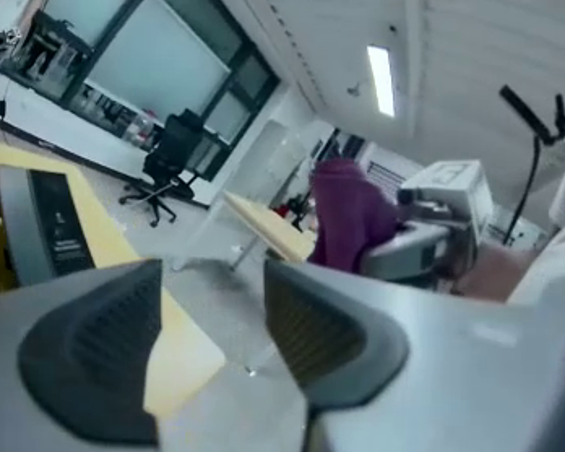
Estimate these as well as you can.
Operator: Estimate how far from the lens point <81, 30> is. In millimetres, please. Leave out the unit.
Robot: 1269
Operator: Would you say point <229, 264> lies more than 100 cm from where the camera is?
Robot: Yes
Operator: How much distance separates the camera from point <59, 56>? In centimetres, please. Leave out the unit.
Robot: 128
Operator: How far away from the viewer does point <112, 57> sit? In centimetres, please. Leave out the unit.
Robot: 168
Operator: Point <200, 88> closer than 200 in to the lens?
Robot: Yes
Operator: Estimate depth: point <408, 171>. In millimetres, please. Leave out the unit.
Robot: 6381
